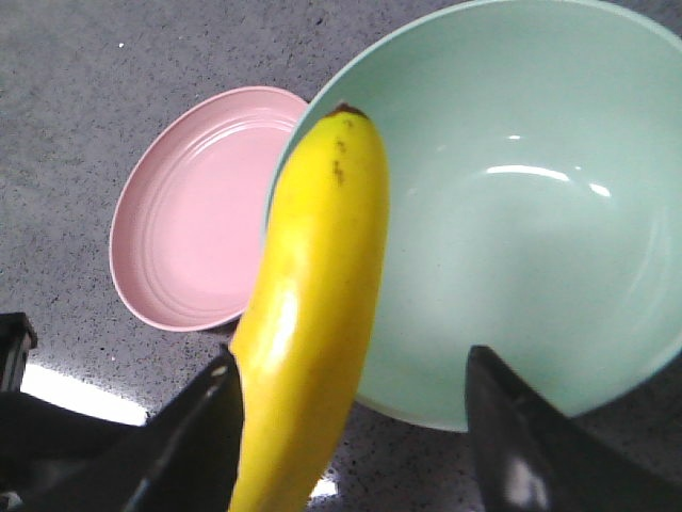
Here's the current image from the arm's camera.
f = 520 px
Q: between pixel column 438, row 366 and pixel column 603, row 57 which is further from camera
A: Pixel column 438, row 366 is the more distant one.
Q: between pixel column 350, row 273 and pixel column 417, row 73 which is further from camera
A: Pixel column 417, row 73 is the more distant one.
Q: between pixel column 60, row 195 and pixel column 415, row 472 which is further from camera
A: Pixel column 60, row 195 is the more distant one.
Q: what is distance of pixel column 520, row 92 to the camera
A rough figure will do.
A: It's 276 mm away.
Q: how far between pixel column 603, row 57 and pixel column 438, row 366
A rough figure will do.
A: roughly 165 mm
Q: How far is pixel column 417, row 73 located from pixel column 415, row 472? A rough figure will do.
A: Just about 213 mm.
